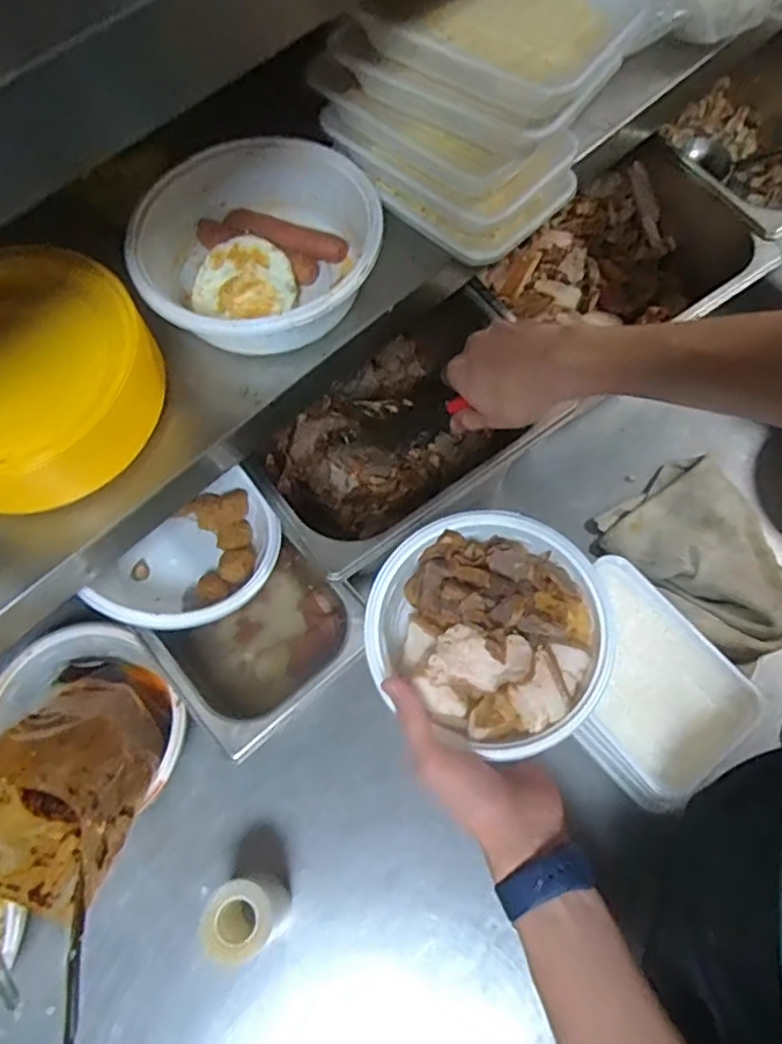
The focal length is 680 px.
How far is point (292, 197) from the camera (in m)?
0.440
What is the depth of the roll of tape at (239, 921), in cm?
51.9
